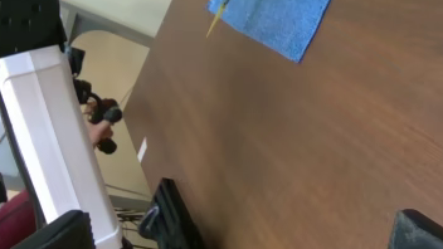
**Question:** I'm checking: point (4, 54) further than 800 millimetres from the camera? True or false?
**Answer:** False.

**Question:** Give me the depth of point (68, 177).
**Answer:** 389 millimetres.

**Question:** camera to point (224, 53) distance pls
**Answer:** 610 millimetres.

**Question:** the depth at point (441, 117)?
**Answer:** 300 millimetres.

**Question:** how far between point (441, 117) and point (224, 53)
**Answer:** 362 millimetres.

**Question:** So how far away from us is point (408, 167) in this picture?
**Answer:** 315 millimetres.

**Question:** Distance from camera: which is greater, point (76, 10) or point (262, 152)?
**Answer:** Point (76, 10).

